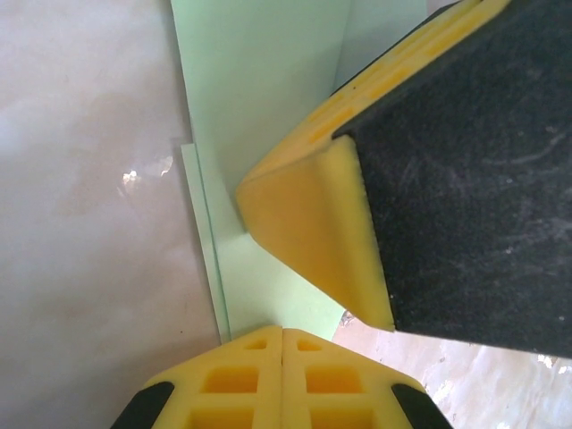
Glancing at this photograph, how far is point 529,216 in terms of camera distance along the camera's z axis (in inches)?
1.63

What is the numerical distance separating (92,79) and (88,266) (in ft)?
0.122

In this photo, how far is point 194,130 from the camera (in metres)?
0.081

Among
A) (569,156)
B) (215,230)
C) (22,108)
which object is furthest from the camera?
(215,230)

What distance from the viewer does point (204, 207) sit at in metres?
0.083

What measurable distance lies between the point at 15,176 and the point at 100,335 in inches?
1.37

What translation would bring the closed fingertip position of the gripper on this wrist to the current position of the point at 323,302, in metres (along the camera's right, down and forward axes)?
(0.012, -0.009, 0.011)

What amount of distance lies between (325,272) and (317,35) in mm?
71

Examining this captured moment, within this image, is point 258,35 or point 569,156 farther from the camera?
point 258,35

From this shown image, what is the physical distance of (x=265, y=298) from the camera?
93 millimetres

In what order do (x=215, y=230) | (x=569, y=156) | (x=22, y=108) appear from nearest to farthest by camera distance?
1. (x=569, y=156)
2. (x=22, y=108)
3. (x=215, y=230)

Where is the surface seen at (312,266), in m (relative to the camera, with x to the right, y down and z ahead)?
(0.006, 0.009, 0.065)

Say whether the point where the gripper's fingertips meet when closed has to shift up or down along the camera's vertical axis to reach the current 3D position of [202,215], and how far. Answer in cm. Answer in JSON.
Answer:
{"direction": "up", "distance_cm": 3.5}

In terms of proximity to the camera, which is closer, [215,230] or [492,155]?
[492,155]

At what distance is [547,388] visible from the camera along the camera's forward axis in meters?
0.198

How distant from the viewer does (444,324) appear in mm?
51

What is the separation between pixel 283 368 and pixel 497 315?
0.129ft

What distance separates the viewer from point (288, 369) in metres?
0.069

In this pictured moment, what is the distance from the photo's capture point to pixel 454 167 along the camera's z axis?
42mm

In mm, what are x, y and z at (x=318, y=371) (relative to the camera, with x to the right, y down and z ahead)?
(8, 31, 71)

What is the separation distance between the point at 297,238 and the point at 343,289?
14 mm

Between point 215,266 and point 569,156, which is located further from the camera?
point 215,266

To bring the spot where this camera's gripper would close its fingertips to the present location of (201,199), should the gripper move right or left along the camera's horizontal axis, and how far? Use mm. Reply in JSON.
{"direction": "left", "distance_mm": 19}

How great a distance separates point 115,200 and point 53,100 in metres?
0.022

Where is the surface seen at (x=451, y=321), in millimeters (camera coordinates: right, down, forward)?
(25, 15, 51)

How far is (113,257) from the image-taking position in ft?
0.239

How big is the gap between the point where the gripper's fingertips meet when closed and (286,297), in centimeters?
1.3
